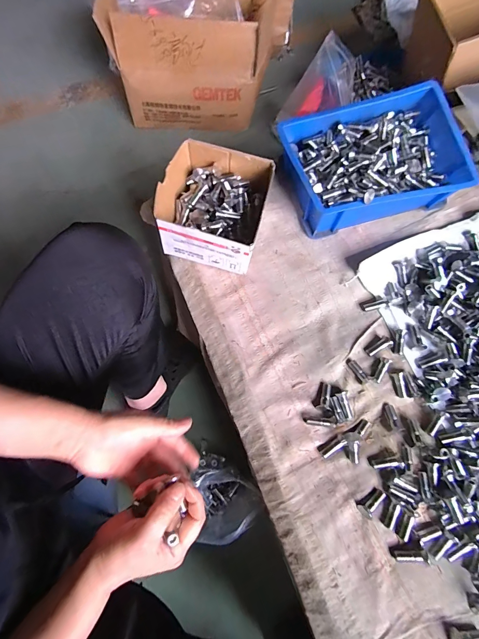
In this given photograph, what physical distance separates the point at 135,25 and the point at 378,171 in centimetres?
70.2

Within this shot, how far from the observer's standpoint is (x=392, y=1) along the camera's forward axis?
1.173 meters

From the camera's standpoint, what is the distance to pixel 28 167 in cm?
98.8

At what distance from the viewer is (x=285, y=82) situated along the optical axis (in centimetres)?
109.4

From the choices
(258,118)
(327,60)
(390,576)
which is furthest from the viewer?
(258,118)

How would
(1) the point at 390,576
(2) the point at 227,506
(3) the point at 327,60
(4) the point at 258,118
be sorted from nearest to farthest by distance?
(1) the point at 390,576, (2) the point at 227,506, (3) the point at 327,60, (4) the point at 258,118

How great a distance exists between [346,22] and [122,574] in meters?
1.832

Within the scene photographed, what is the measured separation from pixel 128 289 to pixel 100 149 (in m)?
0.841

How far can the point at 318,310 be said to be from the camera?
1.587ft

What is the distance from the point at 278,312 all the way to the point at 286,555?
308 mm

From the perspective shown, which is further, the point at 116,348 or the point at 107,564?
the point at 116,348

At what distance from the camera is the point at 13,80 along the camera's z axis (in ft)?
3.567

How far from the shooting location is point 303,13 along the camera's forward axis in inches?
56.68

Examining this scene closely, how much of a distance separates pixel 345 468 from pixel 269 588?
1.633 ft

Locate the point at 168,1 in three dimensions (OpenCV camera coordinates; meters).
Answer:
(-0.183, -0.815, 0.840)

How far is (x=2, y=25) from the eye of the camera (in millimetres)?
1187

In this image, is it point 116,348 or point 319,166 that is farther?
point 319,166

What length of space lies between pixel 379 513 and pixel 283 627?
1.301ft

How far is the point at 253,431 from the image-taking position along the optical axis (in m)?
0.422

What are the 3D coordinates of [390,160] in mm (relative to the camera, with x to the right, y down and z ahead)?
(226, -238, 490)

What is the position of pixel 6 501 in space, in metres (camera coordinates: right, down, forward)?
(-0.234, 0.183, 0.330)

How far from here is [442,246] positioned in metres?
0.523

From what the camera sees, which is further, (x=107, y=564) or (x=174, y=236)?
(x=174, y=236)
